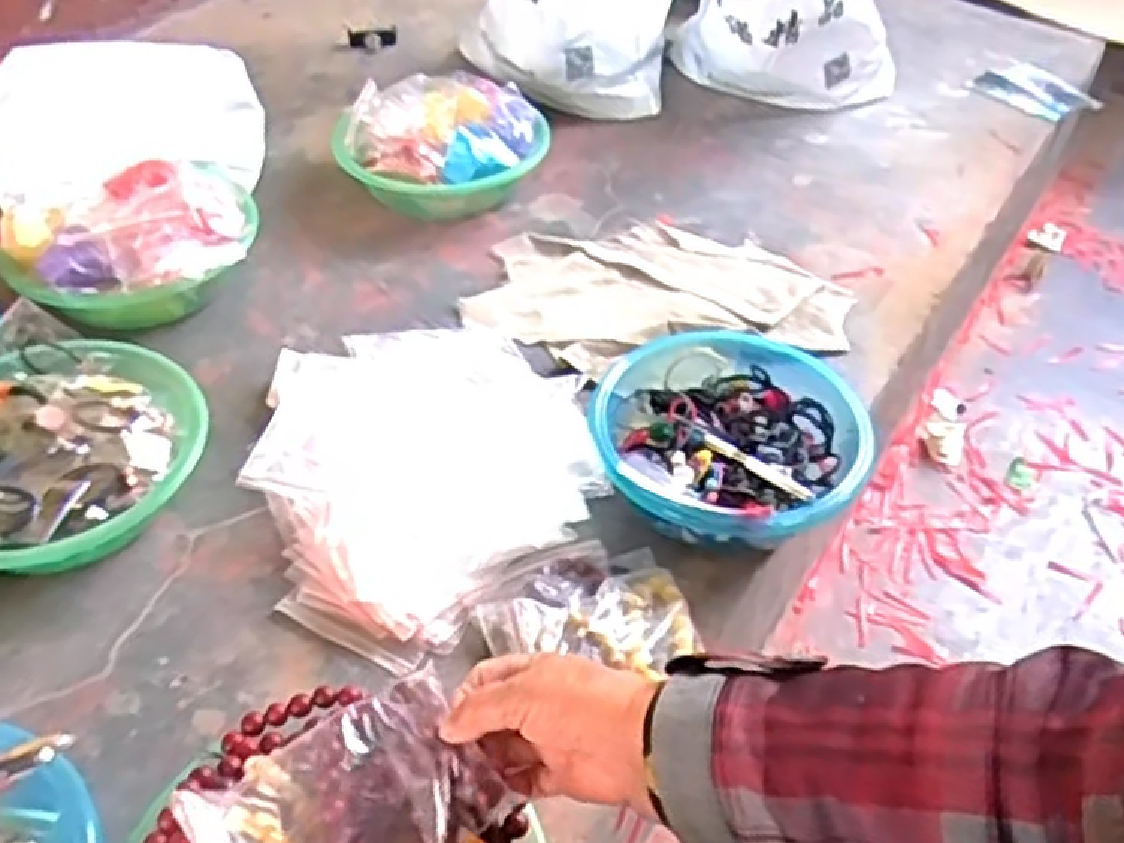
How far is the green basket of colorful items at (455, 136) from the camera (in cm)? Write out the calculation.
Endpoints: (331, 144), (550, 144)
Real size ≈ 25.3 cm
Size in pixels = 550 − 331 = 219 px
Focal length ≈ 1030 px
Distance from the camera = focal length × real size ÷ size in pixels = 1030 × 25.3 ÷ 219 = 119.0 cm
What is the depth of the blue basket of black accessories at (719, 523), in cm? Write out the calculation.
Endpoints: (590, 435), (875, 435)
Real size ≈ 23.8 cm
Size in pixels = 875 − 590 = 285 px
Distance from the camera = focal length × real size ÷ size in pixels = 1030 × 23.8 ÷ 285 = 86.0 cm
